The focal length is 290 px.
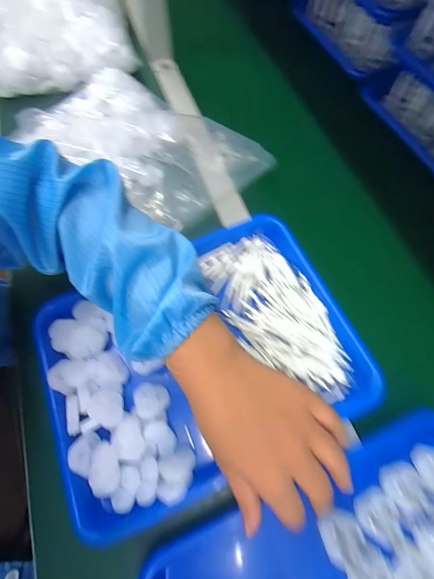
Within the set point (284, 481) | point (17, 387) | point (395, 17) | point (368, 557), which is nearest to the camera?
point (284, 481)

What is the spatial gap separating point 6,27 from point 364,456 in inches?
31.71

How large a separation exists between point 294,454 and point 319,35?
2.441ft

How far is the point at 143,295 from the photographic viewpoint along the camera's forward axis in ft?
0.81

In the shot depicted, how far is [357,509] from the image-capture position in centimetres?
29.2

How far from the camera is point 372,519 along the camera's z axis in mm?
287

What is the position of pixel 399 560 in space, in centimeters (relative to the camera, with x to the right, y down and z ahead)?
(15.8, 23.4, 27.8)

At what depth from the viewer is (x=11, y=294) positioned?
358 mm

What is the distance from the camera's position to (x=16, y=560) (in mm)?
305

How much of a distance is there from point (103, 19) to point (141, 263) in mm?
492

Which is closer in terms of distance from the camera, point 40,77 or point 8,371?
point 8,371

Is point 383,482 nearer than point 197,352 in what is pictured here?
No

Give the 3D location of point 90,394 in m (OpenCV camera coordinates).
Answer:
(-0.132, 0.108, 0.304)

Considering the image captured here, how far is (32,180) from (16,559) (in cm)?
37.3

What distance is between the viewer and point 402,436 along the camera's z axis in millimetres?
310

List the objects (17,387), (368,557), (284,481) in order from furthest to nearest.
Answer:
1. (17,387)
2. (368,557)
3. (284,481)

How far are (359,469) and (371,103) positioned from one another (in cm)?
53.0

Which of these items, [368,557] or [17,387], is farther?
[17,387]

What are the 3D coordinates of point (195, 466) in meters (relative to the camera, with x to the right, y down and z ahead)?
(-0.022, 0.173, 0.300)

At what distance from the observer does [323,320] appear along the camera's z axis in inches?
13.46

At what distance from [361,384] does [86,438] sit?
290 mm

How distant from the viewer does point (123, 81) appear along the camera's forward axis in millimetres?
440

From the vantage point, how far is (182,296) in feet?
0.77
